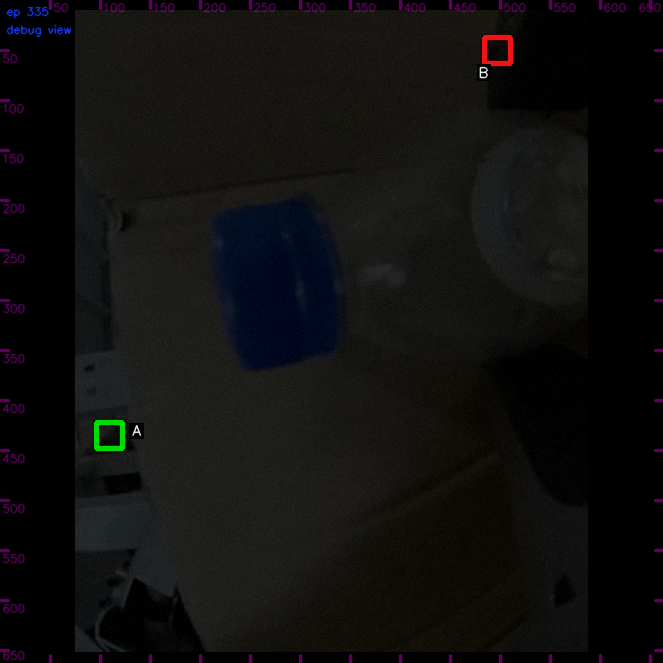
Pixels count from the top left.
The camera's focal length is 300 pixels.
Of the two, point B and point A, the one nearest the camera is point B.
